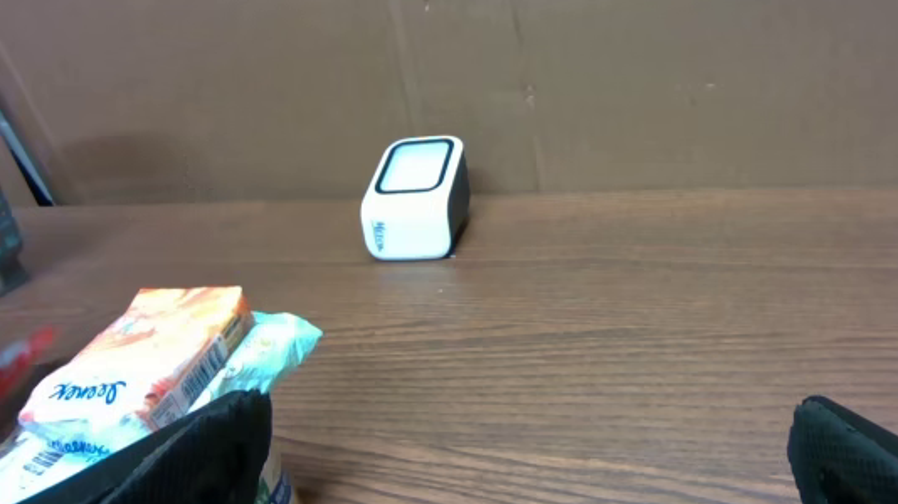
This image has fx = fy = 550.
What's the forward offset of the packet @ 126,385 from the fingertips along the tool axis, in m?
0.089
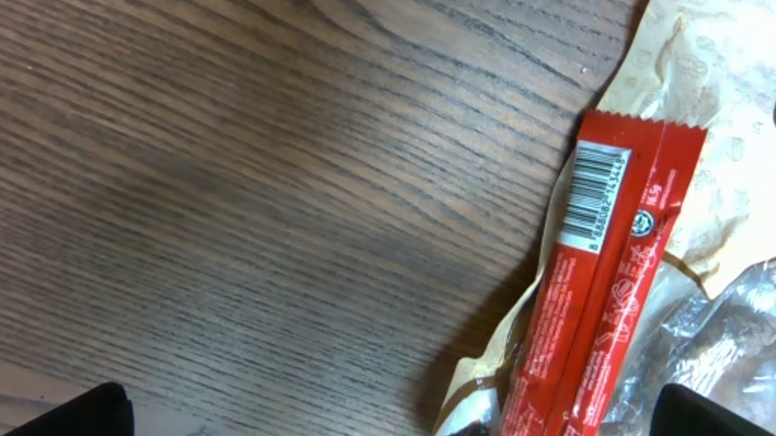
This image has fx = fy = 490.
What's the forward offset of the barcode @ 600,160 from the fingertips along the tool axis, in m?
0.073
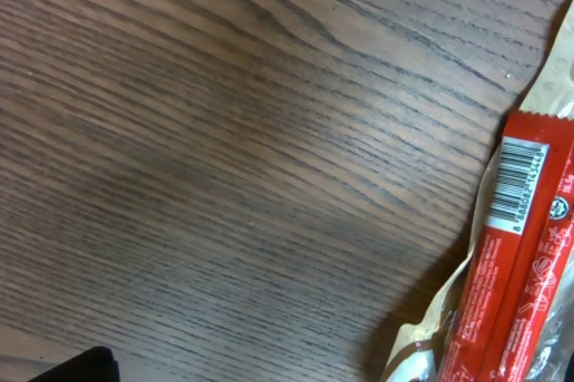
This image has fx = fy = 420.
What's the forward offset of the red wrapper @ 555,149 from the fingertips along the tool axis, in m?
0.069
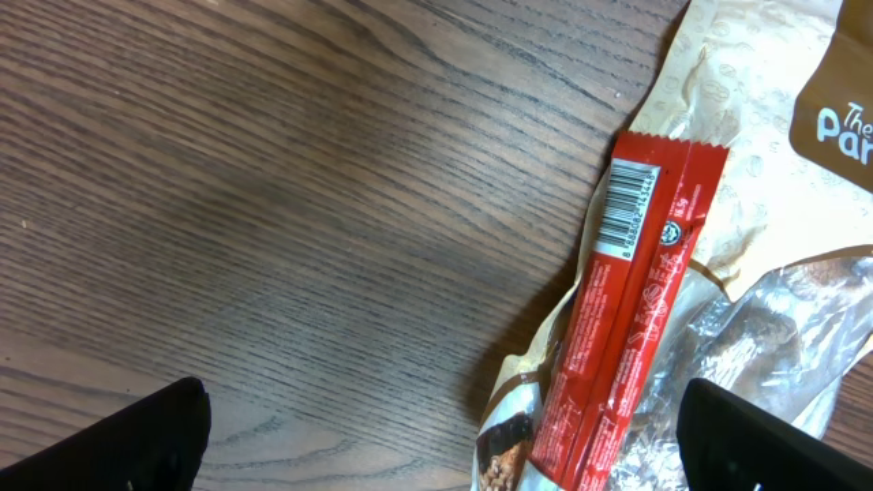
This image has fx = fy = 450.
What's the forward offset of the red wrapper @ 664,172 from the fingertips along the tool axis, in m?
0.069
